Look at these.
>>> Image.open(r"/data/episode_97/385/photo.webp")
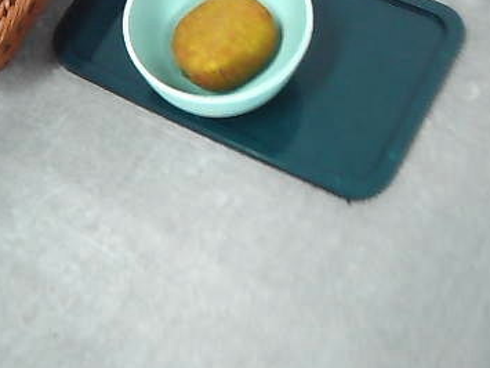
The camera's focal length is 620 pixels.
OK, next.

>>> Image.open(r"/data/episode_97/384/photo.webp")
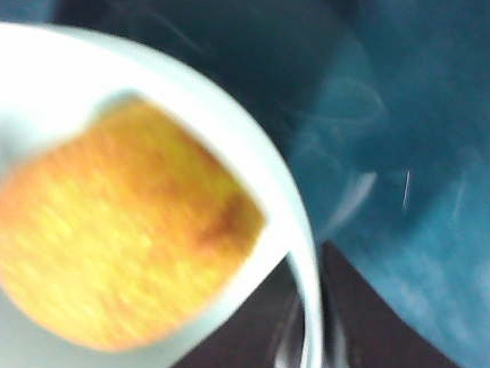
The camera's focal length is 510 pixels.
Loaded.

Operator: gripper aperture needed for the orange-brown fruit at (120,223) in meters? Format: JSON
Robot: {"estimate_m": 0.06}
